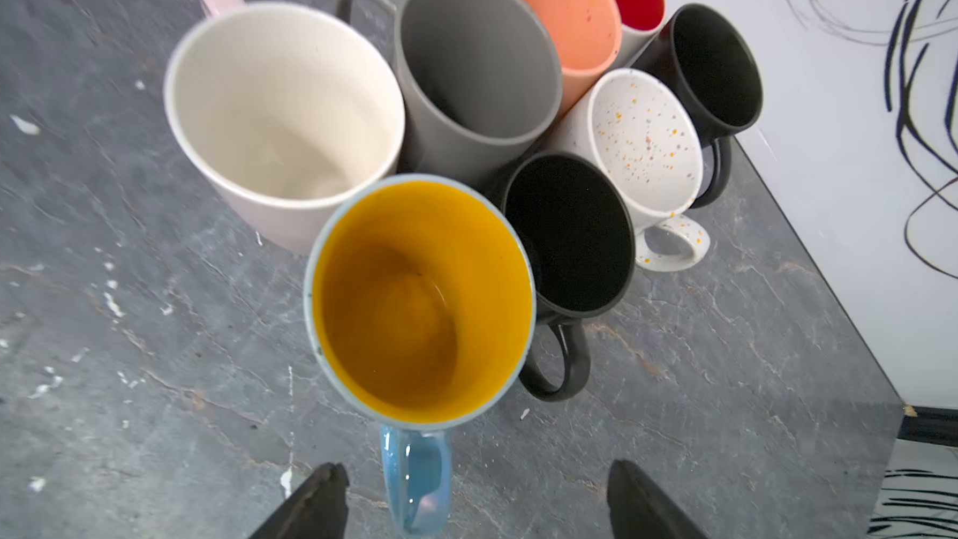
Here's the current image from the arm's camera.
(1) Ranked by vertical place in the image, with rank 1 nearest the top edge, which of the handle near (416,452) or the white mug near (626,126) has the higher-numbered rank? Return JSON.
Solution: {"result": "the handle"}
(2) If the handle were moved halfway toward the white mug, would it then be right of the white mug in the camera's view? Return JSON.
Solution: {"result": "no"}
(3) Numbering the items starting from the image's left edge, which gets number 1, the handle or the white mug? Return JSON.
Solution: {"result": "the handle"}
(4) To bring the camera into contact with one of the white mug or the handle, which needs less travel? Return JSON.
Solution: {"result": "the handle"}
